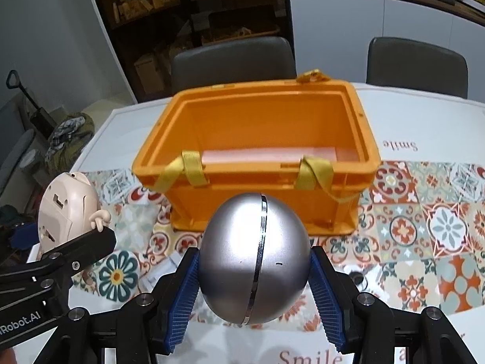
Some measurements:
Operator: Let me check the distance from the metal ball @ (254, 263) to the orange bin @ (219, 142).
Robot: It comes to 38.1 centimetres.
Operator: Measure the width of the metal ball @ (254, 263) from the image.
Robot: Roughly 4.8 centimetres.
Operator: Out of the metal ball @ (254, 263) and the orange bin, which is closer in?
Robot: The metal ball sits closer.
